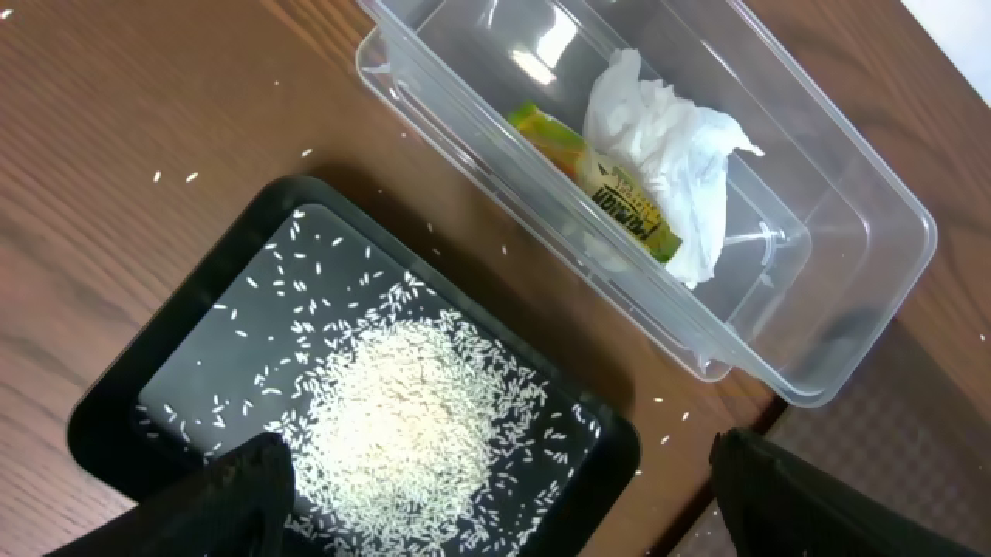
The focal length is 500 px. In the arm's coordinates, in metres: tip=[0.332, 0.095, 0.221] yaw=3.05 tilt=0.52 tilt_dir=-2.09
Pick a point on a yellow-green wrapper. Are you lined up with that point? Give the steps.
Yellow-green wrapper: at (629, 201)
Going straight down, the gripper lands at: (414, 337)
Offset right in the picture ≈ 0.122 m
Offset up in the picture ≈ 0.083 m
Picture right, in the arm's axes = (cos(yaw), sin(yaw)) = (cos(3.05), sin(3.05)) = (-0.996, 0.091)
Picture up, in the arm's axes = (-sin(yaw), cos(yaw)) = (-0.091, -0.996)
Move = offset right × picture right + offset up × picture up = 0.122 × (-0.996, 0.091) + 0.083 × (-0.091, -0.996) = (-0.129, -0.072) m
Target = tip + move = (0.332, 0.095) + (-0.129, -0.072) = (0.203, 0.023) m
Length of the move = √((-0.129)² + (-0.072)²) = 0.148 m
Lined up (within 0.02 m)? 0.148 ≥ 0.02, so no
